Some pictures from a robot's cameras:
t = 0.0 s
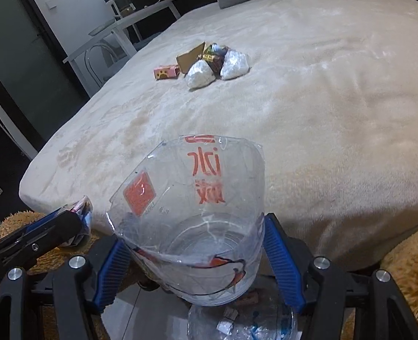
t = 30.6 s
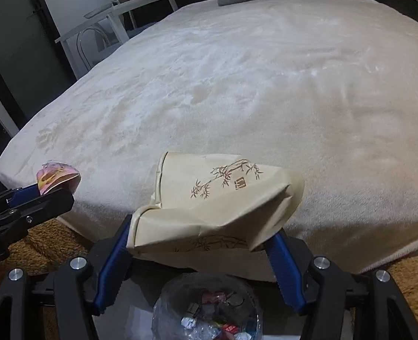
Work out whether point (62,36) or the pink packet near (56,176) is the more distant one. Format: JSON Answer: {"estimate": "point (62,36)"}
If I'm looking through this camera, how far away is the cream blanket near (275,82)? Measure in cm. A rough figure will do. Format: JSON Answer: {"estimate_cm": 30}
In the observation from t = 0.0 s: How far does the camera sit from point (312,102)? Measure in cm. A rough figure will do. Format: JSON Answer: {"estimate_cm": 25}
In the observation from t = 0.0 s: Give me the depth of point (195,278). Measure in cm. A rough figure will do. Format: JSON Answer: {"estimate_cm": 10}
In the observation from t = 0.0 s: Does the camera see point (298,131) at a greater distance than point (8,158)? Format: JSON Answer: {"estimate": false}
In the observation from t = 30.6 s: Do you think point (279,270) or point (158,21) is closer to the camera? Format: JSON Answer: {"estimate": "point (279,270)"}
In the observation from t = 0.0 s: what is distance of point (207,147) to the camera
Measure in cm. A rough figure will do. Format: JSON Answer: {"estimate_cm": 12}
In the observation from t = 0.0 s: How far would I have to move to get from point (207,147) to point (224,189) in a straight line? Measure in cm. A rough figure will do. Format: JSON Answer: {"estimate_cm": 3}
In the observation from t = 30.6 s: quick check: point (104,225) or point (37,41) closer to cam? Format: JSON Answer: {"estimate": "point (104,225)"}
